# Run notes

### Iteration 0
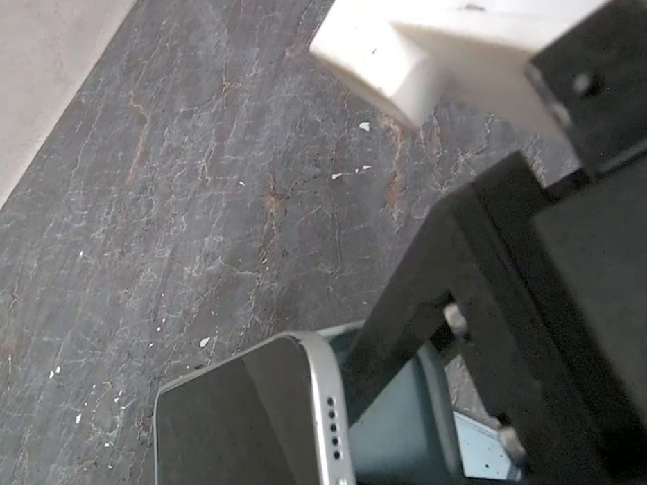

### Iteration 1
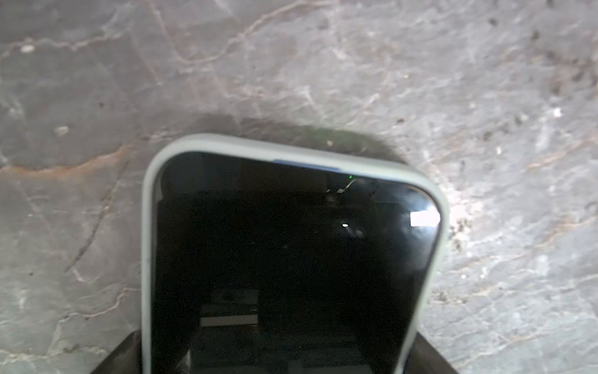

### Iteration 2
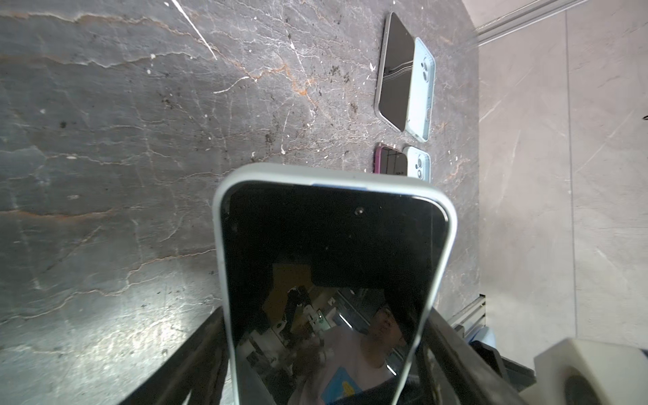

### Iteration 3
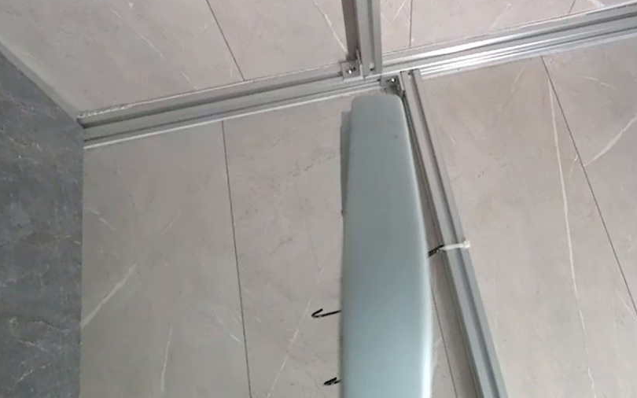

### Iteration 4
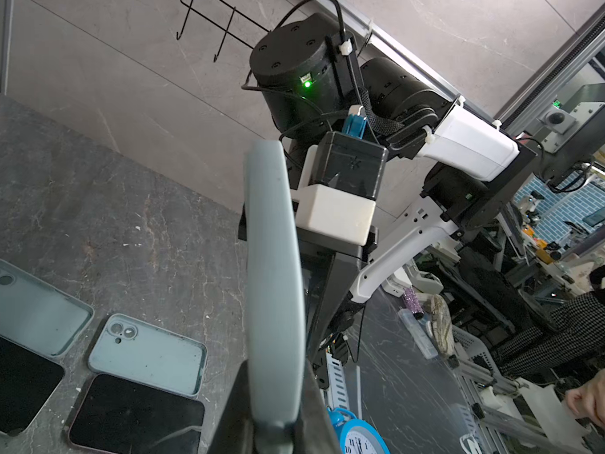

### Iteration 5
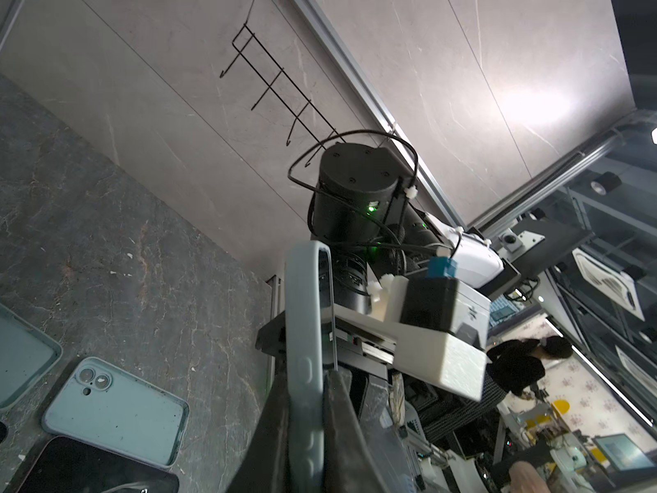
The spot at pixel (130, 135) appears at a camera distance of 56.4cm.
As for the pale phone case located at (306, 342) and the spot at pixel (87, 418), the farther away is the spot at pixel (87, 418).
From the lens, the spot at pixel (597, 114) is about 69.5cm away.
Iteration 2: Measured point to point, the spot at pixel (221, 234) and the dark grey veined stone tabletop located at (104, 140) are 11.1cm apart.
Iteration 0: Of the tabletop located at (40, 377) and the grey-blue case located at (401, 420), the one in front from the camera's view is the grey-blue case.
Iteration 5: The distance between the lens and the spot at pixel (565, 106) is 67.4cm.
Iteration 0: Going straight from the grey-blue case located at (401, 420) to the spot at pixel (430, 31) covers 8.3cm.
